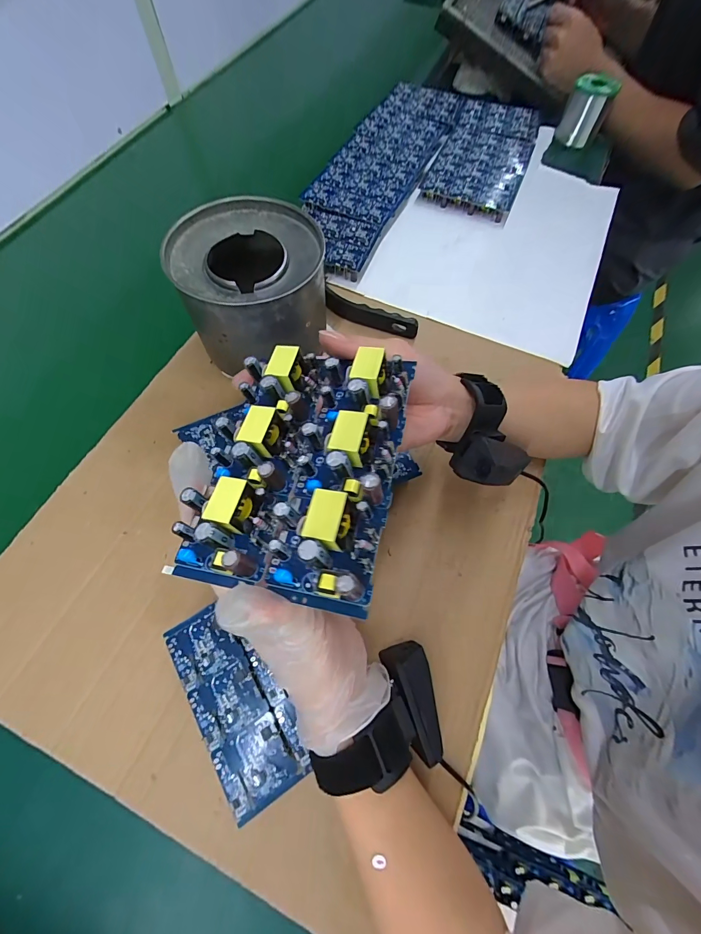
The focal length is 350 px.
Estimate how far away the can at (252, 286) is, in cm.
36.0
